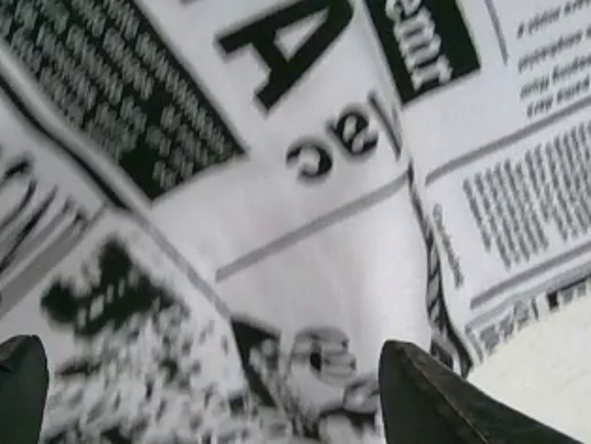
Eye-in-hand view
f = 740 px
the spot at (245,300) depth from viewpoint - 10.1 inches
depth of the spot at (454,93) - 10.3 inches
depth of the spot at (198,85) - 9.5 inches
